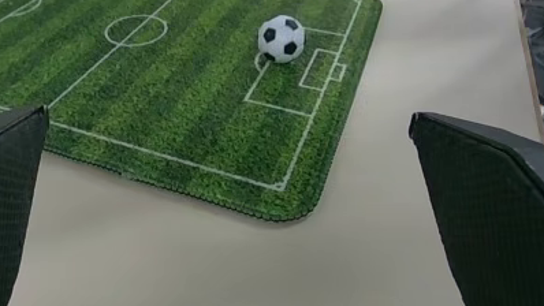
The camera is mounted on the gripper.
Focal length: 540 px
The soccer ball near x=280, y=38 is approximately 0.9 inches in width.
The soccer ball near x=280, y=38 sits 10.0 inches from the camera.
